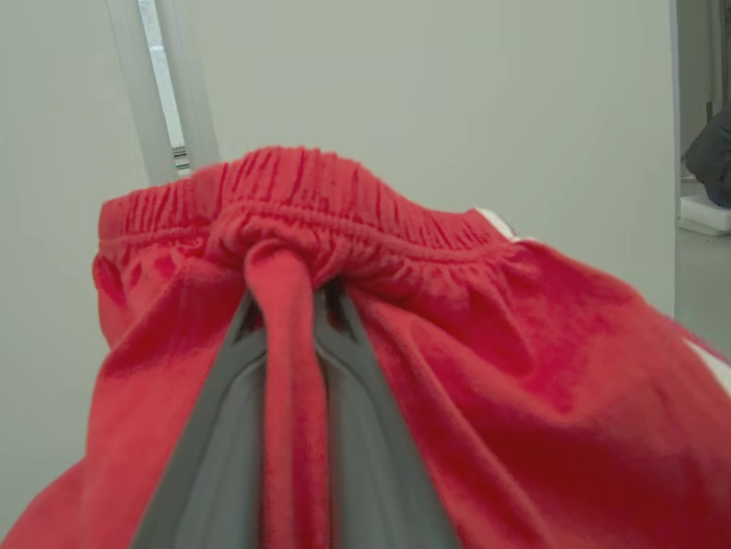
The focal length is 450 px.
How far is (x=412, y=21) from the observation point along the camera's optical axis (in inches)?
23.47

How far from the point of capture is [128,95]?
0.43 m

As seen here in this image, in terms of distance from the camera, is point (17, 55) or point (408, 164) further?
point (408, 164)

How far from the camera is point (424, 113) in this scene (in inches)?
24.94

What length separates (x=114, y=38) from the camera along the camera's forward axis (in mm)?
414

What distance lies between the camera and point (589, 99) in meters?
0.80

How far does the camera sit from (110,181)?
43.3 cm

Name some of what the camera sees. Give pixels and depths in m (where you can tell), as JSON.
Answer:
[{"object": "slanted metal post", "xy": [161, 54], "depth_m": 0.441}, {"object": "garment", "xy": [520, 395]}, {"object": "gathered waistband", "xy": [300, 187]}]

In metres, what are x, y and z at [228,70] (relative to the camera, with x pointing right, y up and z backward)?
(-0.155, 0.234, -0.482)

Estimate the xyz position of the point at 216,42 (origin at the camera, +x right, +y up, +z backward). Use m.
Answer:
(-0.166, 0.262, -0.470)

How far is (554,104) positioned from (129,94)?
0.64 metres

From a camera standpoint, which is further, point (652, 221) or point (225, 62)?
point (652, 221)

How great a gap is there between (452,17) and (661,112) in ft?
1.66

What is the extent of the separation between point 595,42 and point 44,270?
2.861 feet

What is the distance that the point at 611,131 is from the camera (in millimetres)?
840

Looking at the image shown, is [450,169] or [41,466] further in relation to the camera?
[450,169]

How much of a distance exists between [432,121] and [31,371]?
0.59m

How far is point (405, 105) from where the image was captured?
0.61 m
